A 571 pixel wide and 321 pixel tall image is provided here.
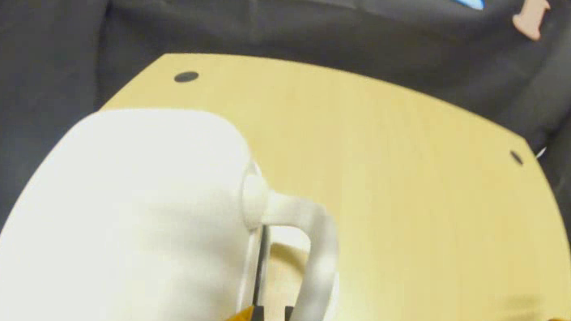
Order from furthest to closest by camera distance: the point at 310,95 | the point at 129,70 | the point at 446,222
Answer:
1. the point at 129,70
2. the point at 310,95
3. the point at 446,222

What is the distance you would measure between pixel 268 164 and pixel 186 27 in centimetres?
79.3

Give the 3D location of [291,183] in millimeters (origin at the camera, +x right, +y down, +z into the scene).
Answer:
(9, 40, 395)

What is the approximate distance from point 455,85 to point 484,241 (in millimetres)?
741

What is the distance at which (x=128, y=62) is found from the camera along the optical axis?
92.5 cm

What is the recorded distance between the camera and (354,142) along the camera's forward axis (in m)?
0.489

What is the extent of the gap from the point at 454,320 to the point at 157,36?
1285 mm

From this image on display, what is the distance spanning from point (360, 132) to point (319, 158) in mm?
137

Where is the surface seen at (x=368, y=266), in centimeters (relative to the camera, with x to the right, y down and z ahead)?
(11.6, 15.9, 30.8)

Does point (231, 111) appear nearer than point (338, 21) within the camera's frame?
Yes

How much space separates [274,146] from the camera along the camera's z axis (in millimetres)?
452

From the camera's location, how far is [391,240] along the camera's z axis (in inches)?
13.42

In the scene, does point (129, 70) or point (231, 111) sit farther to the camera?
point (129, 70)

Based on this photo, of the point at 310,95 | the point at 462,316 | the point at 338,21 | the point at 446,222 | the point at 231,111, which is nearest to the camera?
the point at 462,316

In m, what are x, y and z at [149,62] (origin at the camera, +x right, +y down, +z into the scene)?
(-0.567, -0.507, 0.921)

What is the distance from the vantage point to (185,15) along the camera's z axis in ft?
2.549

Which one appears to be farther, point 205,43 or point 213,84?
point 205,43

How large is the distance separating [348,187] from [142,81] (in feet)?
1.948

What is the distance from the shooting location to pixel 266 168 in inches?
16.27

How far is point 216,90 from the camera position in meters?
0.567

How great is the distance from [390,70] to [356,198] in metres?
0.691

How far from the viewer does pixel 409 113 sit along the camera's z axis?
2.004 feet

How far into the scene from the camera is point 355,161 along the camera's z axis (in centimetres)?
45.0
